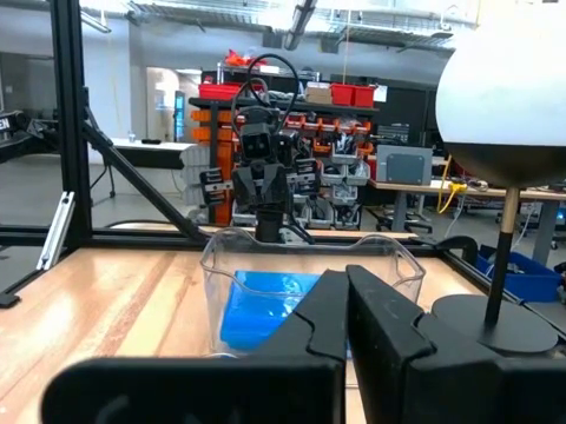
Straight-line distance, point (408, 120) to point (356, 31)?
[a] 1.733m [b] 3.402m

a

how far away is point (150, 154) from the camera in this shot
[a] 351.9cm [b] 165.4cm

a

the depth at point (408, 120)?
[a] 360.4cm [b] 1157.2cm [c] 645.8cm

a

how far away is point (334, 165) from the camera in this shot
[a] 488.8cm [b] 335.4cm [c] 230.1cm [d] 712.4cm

c

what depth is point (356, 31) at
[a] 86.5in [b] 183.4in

b

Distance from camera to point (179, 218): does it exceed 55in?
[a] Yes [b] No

b

